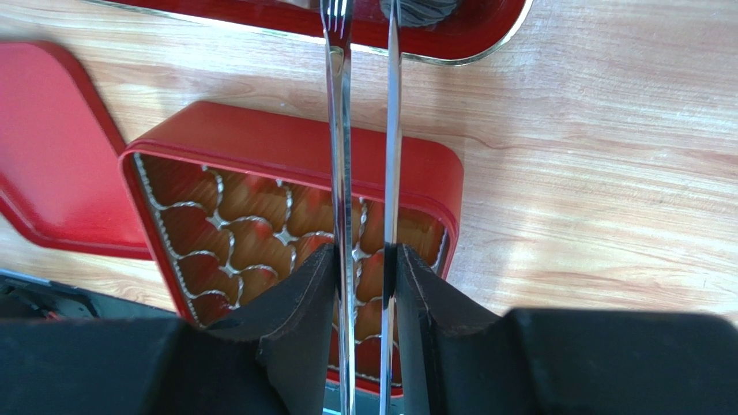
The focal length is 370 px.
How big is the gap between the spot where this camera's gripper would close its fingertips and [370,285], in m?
0.082

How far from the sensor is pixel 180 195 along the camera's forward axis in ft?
0.746

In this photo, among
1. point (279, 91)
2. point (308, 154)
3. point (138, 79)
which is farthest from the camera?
point (138, 79)

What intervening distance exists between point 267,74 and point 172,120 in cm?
6.1

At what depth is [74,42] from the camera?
22.9 cm

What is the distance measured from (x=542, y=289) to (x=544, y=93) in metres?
0.138

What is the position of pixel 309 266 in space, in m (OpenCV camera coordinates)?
(-0.016, 0.018, 0.113)

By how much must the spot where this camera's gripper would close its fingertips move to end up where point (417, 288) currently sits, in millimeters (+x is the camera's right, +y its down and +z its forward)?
(14, 3, -57)

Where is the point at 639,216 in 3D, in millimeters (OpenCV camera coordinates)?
(153, 6, 204)

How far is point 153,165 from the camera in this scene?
8.19 inches

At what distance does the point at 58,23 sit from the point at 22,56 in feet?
0.153

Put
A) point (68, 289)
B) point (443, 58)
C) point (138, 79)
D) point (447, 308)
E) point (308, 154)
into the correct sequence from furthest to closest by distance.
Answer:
point (68, 289), point (138, 79), point (308, 154), point (443, 58), point (447, 308)

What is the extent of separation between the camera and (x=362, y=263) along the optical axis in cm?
21.3

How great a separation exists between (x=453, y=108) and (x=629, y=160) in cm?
9.3

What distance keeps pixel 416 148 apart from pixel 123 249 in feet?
1.018

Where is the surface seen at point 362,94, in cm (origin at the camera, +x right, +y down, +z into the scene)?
(-0.1, -6.1, 20.2)

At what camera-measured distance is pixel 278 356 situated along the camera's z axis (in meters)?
0.055

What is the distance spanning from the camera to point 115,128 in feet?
0.862

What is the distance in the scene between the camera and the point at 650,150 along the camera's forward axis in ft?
0.598

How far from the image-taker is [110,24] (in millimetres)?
216

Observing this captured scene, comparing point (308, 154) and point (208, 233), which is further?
point (208, 233)

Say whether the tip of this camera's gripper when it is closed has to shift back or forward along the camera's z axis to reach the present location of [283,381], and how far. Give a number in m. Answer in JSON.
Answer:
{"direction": "back", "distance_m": 0.089}

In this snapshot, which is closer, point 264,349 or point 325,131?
point 264,349

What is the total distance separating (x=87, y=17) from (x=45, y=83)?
0.073 metres

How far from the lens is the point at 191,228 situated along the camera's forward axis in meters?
0.247

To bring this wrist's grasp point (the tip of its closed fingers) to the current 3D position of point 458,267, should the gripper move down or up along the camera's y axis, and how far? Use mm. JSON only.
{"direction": "down", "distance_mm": 26}

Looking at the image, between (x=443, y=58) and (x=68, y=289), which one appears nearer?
(x=443, y=58)
